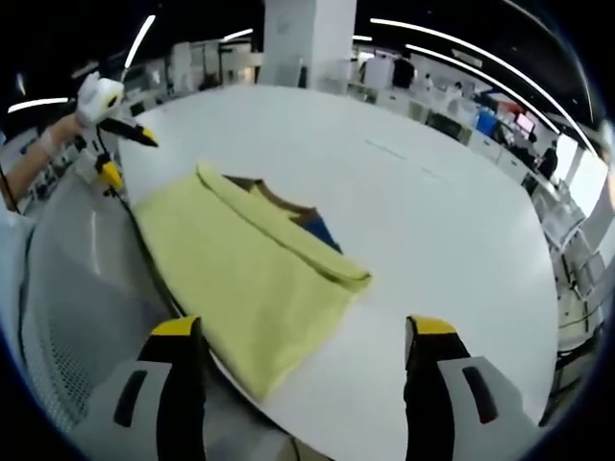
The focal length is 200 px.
Camera-to-garment at 240,269 range?
A) 15 inches
B) 5 inches
C) 9 inches

C

From the camera's point of view, is point 253,206 or point 350,278 farther away?
A) point 350,278
B) point 253,206

B

how far between point 253,206 and point 350,278
A) 19 inches
B) 32 inches
C) 12 inches
D) 7 inches

D

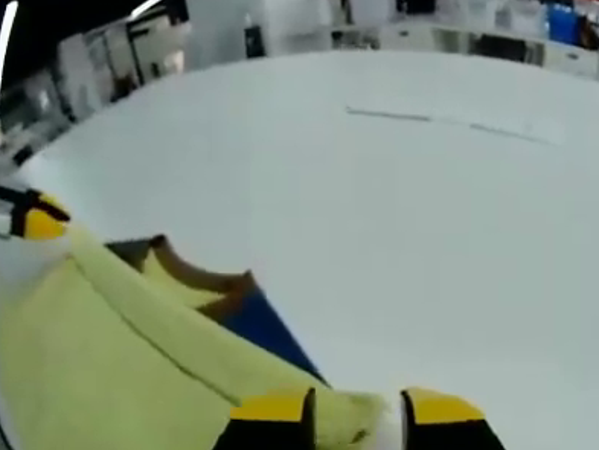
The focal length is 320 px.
Camera-to-collar at 203,282 range?
A) 16 inches
B) 9 inches

B

From the camera's point of view, is point 561,159 or the garment at 122,371 farther away?
A) point 561,159
B) the garment at 122,371

A

how far between the table at 532,264 and the garment at 122,371
A) 5 inches
B) 11 inches

B

